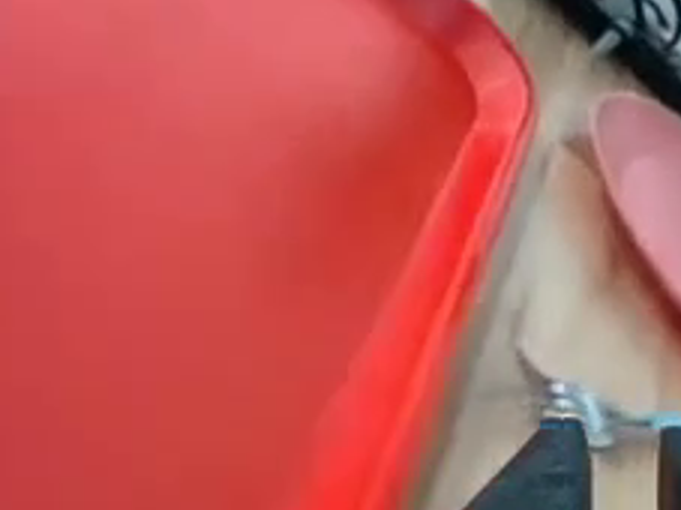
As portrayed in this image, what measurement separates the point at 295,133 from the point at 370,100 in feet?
0.20

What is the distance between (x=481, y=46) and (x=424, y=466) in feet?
0.83

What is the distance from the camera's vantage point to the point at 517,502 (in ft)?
0.27

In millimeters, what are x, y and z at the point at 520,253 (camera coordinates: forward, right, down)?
(420, 79, -1)

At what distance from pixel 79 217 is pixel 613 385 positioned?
22.7 centimetres

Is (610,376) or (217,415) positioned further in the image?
(610,376)

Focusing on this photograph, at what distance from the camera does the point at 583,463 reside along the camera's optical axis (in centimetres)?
9.0

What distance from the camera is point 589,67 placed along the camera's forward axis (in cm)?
64.8

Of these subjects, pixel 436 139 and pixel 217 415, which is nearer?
pixel 217 415

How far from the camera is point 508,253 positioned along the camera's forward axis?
0.41 metres

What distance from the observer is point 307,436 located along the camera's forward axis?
27.4 cm

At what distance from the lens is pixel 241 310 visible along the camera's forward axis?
0.955 feet

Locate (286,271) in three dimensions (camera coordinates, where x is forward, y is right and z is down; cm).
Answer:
(31.4, -1.5, 0.5)

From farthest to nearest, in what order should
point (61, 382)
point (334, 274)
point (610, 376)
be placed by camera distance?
point (610, 376)
point (334, 274)
point (61, 382)

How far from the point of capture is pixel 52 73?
0.31 metres

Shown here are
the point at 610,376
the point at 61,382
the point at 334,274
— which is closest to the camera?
the point at 61,382

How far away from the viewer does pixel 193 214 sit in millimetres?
307

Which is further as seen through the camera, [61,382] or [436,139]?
[436,139]

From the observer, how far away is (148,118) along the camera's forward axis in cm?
32.3

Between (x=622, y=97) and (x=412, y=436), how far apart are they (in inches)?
15.36

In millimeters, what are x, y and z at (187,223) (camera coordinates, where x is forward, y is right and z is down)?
(303, -43, -9)

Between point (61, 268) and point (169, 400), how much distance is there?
0.142 ft

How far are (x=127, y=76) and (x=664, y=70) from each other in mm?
487
